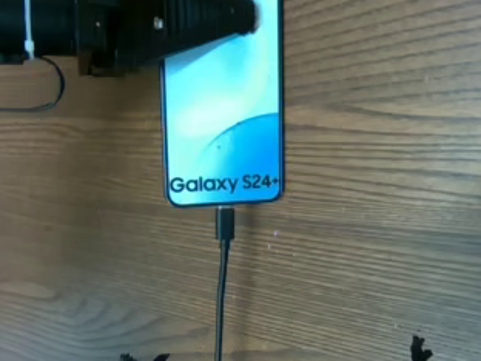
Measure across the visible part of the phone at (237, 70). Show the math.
True size: about 7.3 cm
Opposite edges: (162, 72), (280, 70)
Size in the image = sqrt((280 - 162)^2 + (72 - 70)^2) = 118 px
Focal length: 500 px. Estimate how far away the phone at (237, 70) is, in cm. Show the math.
Depth = focal length * true size / size in the image = 500 * 7.3 / 118 = 30.9 cm
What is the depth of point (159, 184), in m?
0.390
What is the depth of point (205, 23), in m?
0.283
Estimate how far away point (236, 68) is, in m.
0.308
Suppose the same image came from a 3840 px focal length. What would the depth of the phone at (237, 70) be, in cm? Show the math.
Depth = focal length * true size / size in the image = 3840 * 7.3 / 118 = 237.6 cm
